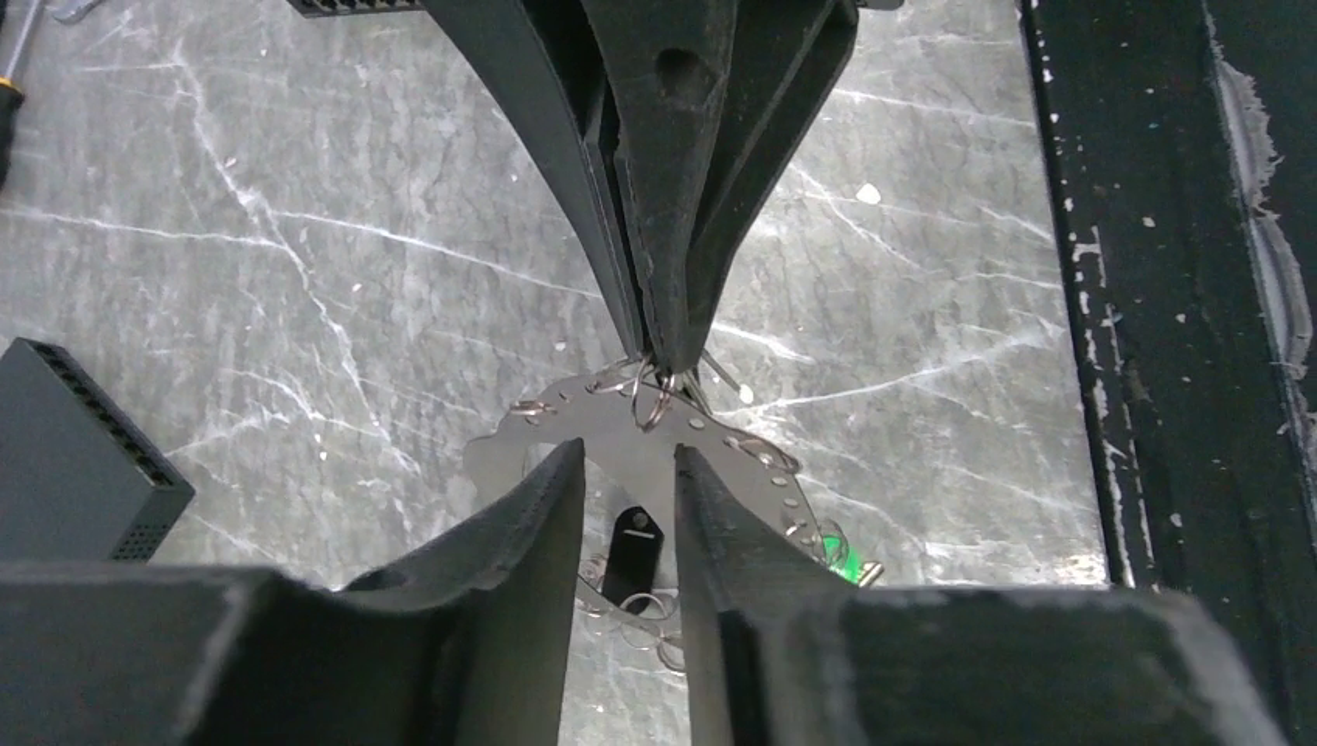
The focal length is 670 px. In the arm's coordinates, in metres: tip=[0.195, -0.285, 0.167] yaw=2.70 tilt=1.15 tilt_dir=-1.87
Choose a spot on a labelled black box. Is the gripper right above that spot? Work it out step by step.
Labelled black box: pixel (98, 493)
Where the gripper would land: (663, 468)
Offset right in the picture ≈ -0.349 m
Offset up in the picture ≈ 0.001 m
Picture right, in the arm's axes = (cos(yaw), sin(yaw)) = (cos(2.70), sin(2.70)) = (-0.904, 0.427)
Picture up, in the arm's axes = (-sin(yaw), cos(yaw)) = (-0.427, -0.904)
Move = offset right * picture right + offset up * picture up = -0.349 * (-0.904, 0.427) + 0.001 * (-0.427, -0.904) = (0.315, -0.150) m
Target = tip + move = (0.195, -0.285) + (0.315, -0.150) = (0.510, -0.435) m
Distance to move = sqrt(0.315^2 + (-0.150)^2) = 0.349 m
Lined up (within 0.02 m)? 0.349 >= 0.02, so no
